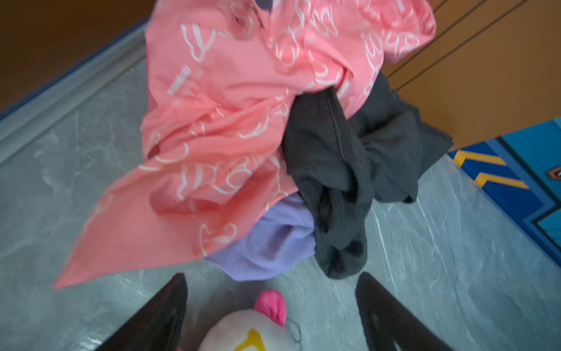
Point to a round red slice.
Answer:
I'd need a view that shows the round red slice, and this one doesn't.
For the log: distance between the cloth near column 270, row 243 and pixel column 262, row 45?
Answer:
Roughly 18.4 cm
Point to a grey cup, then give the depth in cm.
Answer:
I don't see the grey cup anywhere in the frame.
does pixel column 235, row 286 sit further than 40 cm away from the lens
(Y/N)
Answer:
N
